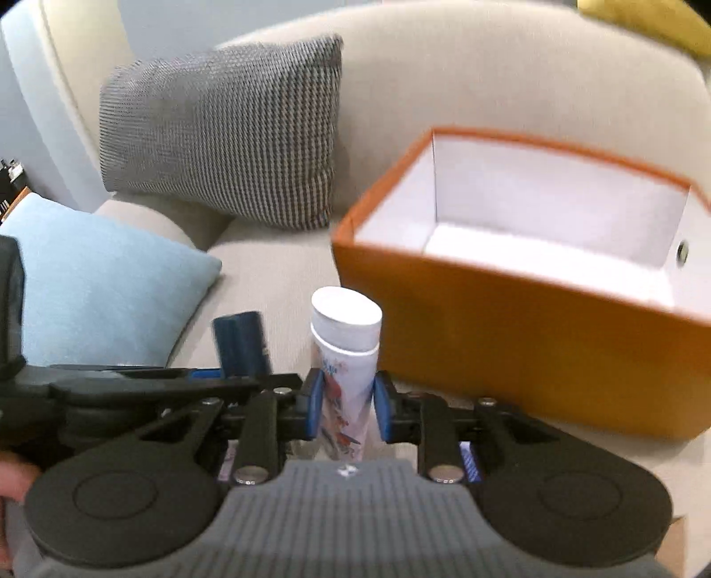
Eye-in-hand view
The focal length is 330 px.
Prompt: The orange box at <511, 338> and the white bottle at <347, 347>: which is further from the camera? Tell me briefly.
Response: Farther: the orange box

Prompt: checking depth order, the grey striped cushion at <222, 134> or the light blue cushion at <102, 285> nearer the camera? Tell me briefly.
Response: The light blue cushion.

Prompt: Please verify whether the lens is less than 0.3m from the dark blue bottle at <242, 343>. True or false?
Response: true

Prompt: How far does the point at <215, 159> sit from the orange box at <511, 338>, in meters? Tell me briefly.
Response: My estimate is 0.399m.

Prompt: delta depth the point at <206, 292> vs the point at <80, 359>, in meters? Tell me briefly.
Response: About 0.132m further away.

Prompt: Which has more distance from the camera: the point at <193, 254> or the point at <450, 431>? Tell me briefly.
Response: The point at <193, 254>, I'd say.

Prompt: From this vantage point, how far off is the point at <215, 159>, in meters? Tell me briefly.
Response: Maybe 0.380m.

